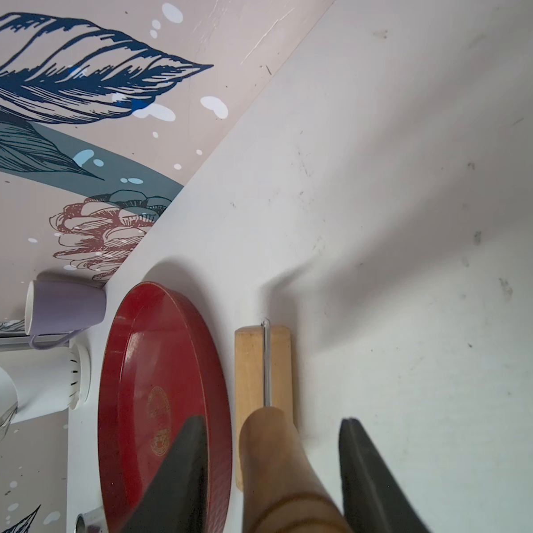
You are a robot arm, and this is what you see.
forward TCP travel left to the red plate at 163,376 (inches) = 8
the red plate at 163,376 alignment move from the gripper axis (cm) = left 15, down 18
